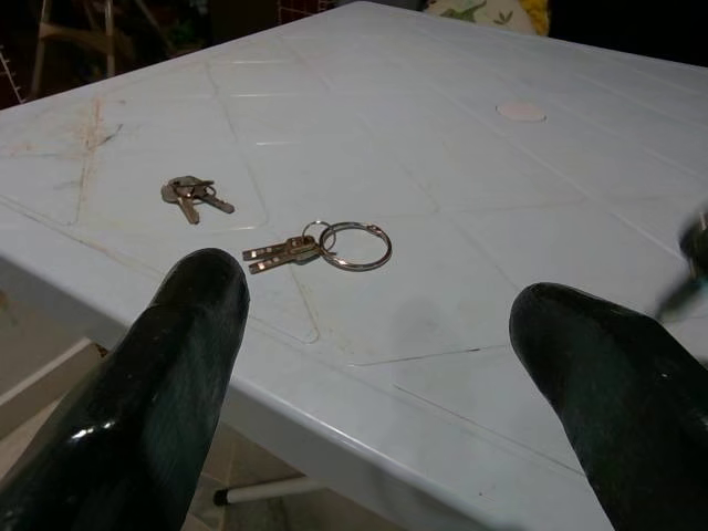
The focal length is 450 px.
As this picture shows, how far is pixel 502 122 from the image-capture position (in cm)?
42.2

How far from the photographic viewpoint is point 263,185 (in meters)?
0.305

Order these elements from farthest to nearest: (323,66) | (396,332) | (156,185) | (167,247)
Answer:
(323,66)
(156,185)
(167,247)
(396,332)

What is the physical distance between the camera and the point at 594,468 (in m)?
0.075

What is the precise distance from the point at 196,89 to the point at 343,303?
0.328 metres

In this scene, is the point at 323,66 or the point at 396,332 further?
the point at 323,66

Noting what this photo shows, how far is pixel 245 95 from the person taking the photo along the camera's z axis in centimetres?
43.2

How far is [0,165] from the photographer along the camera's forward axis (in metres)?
0.311

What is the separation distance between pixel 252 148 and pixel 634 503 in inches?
12.95

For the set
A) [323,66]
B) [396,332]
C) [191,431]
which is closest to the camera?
[191,431]

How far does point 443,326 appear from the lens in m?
0.215

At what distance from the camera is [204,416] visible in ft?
0.251

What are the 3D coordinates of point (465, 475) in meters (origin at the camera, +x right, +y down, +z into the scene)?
(0.039, 0.075, 0.162)

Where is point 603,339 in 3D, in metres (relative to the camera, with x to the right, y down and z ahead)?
(0.042, 0.012, 0.076)

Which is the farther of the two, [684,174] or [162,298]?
[684,174]

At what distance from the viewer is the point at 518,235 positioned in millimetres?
277

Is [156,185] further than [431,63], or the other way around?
[431,63]

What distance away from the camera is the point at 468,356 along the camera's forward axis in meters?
0.202

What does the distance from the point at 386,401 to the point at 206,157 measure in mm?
236

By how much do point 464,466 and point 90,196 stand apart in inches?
10.63

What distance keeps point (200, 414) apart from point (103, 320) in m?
0.172

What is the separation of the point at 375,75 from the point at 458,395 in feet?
1.365

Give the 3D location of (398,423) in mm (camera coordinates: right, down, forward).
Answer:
(16, 61, 176)
